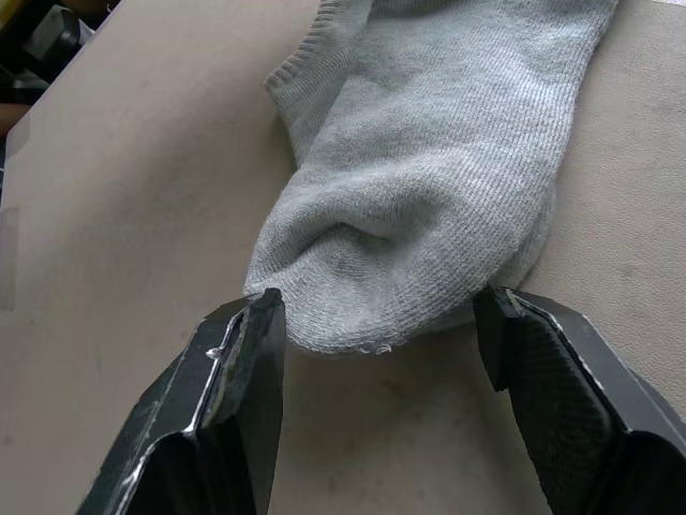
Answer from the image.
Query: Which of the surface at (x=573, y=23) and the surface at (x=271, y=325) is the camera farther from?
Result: the surface at (x=573, y=23)
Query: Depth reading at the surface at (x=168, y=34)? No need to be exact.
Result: 34 cm
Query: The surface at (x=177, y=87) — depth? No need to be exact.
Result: 29 cm
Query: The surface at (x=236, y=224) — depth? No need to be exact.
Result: 17 cm
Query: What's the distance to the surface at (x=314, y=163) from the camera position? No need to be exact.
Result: 14 cm
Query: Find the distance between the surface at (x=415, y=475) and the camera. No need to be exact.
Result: 10 cm
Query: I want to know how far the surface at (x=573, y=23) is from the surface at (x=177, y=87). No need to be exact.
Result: 25 cm
